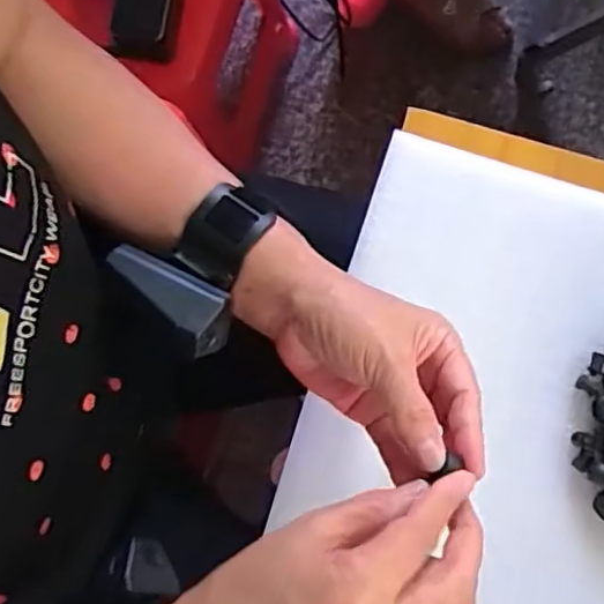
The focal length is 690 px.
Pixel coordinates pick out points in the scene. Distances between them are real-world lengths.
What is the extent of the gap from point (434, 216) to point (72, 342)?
235 millimetres

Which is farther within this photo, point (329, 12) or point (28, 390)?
point (329, 12)

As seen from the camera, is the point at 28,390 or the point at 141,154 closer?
the point at 28,390

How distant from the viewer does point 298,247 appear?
38.3 centimetres

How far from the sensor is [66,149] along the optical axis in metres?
0.382

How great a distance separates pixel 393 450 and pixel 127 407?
18.1 centimetres

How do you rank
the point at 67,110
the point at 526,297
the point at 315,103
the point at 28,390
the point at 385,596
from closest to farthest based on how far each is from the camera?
the point at 385,596, the point at 28,390, the point at 67,110, the point at 526,297, the point at 315,103

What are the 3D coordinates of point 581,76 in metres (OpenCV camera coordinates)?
(0.463, -0.375, 1.069)

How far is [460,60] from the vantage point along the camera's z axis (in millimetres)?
1082

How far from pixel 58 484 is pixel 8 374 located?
0.093 metres

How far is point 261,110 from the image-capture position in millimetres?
1123

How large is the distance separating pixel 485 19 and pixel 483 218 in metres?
0.775

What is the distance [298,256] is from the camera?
1.246 ft

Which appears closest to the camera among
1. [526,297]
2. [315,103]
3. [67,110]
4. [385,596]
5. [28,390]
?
[385,596]

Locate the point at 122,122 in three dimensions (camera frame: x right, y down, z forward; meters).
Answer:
(-0.095, -0.098, 0.383)

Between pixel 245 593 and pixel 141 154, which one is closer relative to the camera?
pixel 245 593

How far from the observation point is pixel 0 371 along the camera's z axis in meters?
0.313

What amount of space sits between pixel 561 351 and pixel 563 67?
806 mm

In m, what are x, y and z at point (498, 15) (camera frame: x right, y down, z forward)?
(0.323, -0.473, 1.074)

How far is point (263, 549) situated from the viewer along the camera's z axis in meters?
0.310

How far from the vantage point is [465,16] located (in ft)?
3.537

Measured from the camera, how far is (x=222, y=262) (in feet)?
1.264

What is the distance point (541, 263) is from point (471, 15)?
787mm
